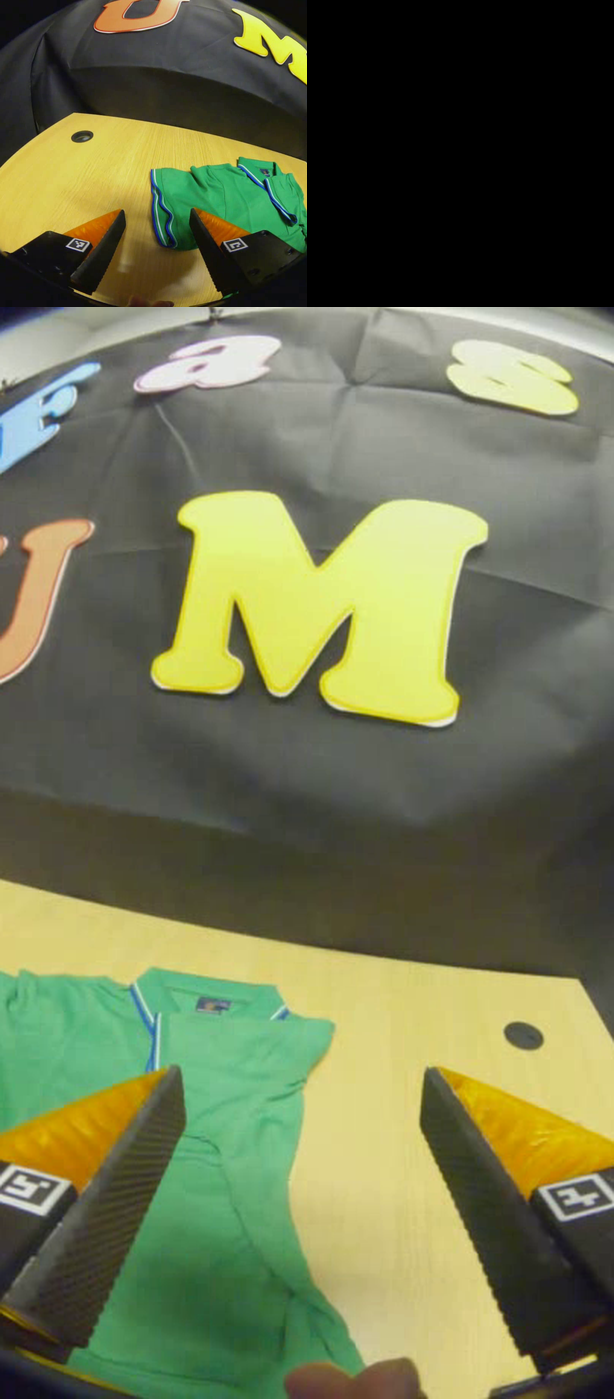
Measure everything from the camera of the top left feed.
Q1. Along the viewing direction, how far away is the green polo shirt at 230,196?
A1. 18.4 centimeters

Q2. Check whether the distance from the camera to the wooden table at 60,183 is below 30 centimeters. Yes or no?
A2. Yes

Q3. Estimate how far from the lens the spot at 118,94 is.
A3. 31.3 centimeters

